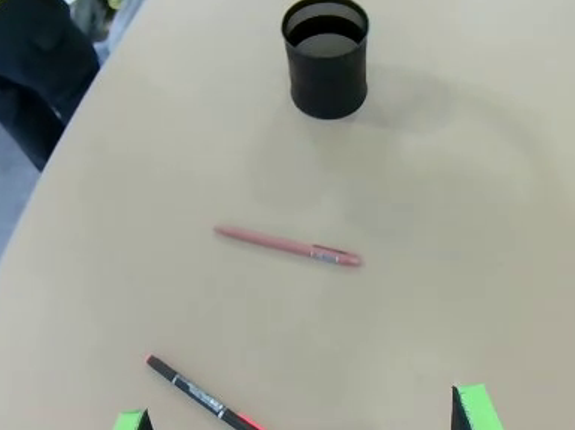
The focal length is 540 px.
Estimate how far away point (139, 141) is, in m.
0.564
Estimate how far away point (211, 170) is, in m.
0.544
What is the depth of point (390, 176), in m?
0.524
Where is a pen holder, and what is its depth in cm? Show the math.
Location: (326, 27)
Edges: (288, 56), (365, 56)
Size in pixels = 365 − 288 = 77 px
Actual size ≈ 7.1 cm
Depth = focal length × actual size / size in pixels = 540 × 7.1 / 77 = 49.8 cm
